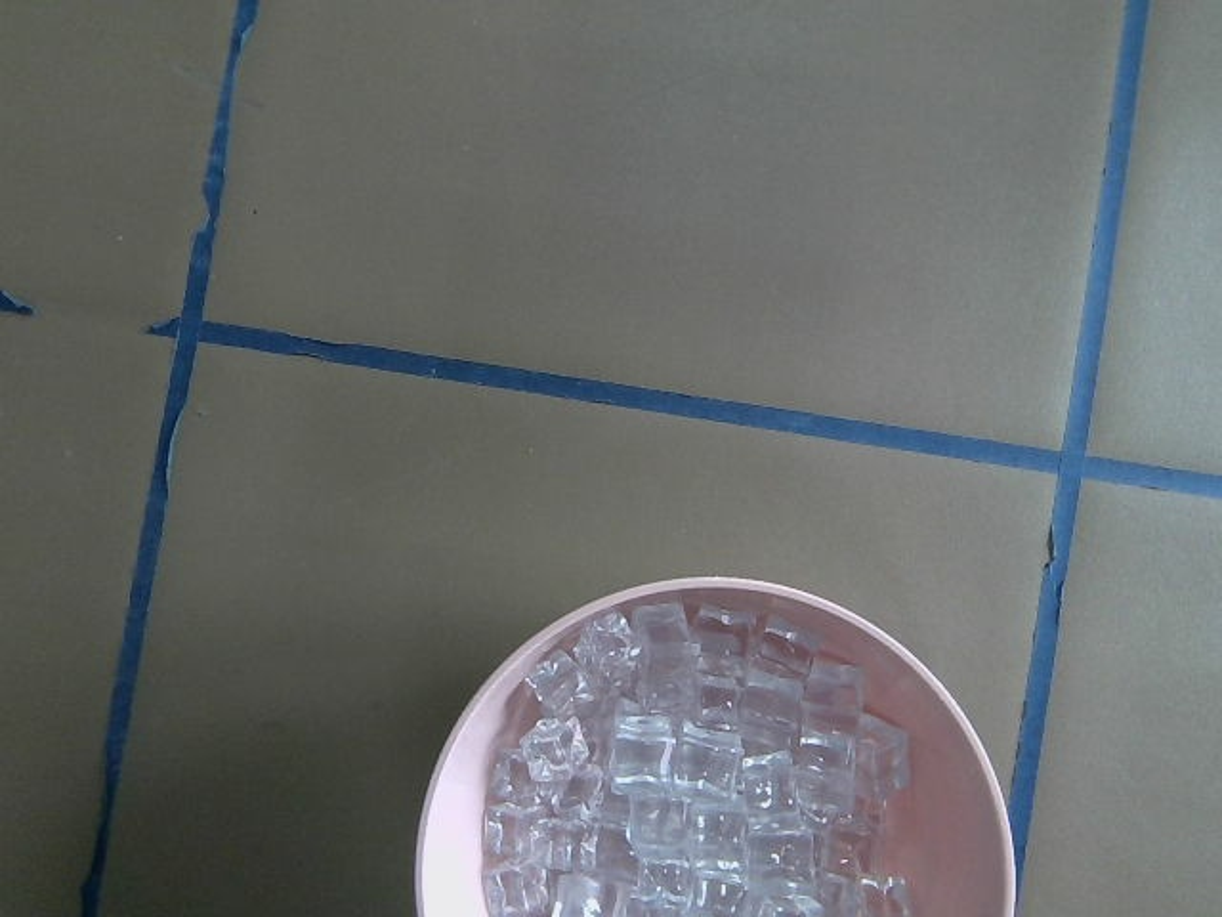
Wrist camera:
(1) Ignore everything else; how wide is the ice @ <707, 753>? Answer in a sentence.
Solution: That'd be about 2.5 cm.
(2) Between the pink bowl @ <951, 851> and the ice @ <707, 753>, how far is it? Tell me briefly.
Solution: 9.5 cm
